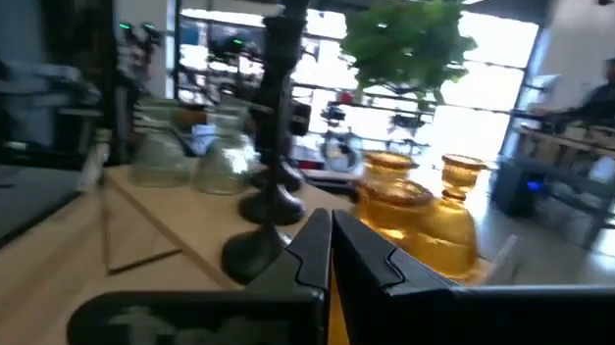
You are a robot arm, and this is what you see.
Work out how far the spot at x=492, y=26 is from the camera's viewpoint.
366 centimetres.
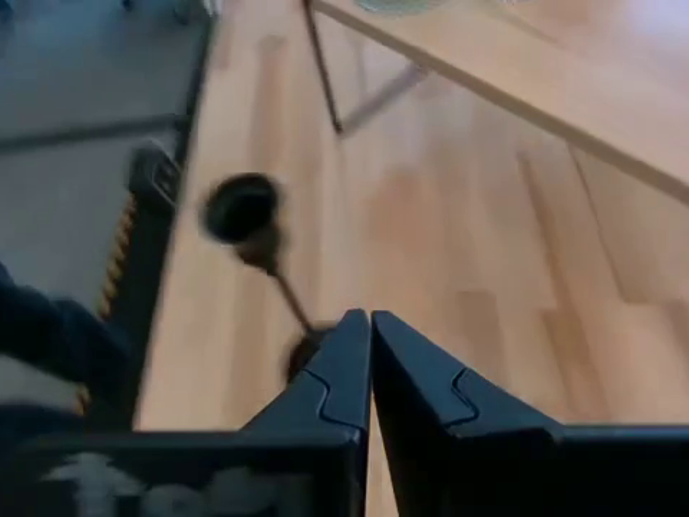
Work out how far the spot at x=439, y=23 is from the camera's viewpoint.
30 centimetres.
